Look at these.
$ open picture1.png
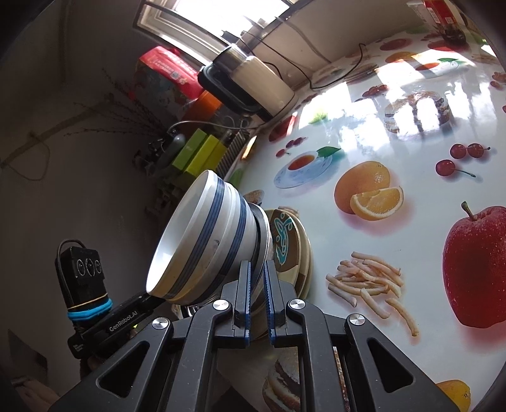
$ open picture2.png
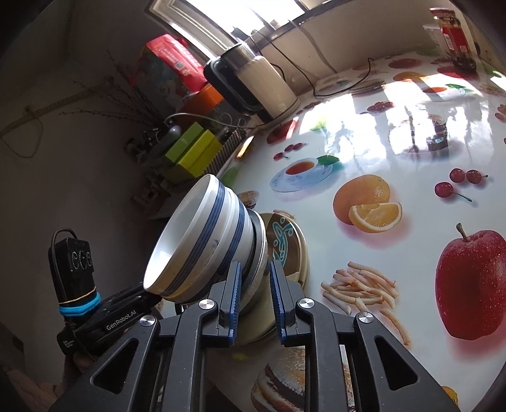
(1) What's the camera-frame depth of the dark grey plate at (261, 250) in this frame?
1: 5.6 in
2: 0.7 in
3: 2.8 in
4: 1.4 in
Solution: 1
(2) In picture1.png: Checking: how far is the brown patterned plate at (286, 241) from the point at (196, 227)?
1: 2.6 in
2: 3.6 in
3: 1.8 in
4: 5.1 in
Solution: 2
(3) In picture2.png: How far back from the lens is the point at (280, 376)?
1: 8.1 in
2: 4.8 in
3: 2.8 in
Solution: 2
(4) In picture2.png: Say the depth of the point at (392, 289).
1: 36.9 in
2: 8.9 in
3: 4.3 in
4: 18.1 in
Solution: 3
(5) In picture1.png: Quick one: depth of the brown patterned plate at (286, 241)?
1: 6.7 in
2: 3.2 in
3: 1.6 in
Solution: 1
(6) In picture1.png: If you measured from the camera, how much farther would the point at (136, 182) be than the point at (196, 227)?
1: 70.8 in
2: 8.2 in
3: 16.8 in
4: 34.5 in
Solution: 4
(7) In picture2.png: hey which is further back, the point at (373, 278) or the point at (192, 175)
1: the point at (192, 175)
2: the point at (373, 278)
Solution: 1
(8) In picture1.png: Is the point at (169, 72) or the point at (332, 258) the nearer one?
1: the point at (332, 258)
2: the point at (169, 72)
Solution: 1
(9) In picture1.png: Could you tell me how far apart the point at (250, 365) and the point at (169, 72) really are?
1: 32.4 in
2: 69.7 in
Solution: 1
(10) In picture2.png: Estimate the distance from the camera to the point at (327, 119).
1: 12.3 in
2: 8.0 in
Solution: 1
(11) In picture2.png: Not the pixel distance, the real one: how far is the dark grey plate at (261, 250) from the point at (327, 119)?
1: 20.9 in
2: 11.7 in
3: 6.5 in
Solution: 2
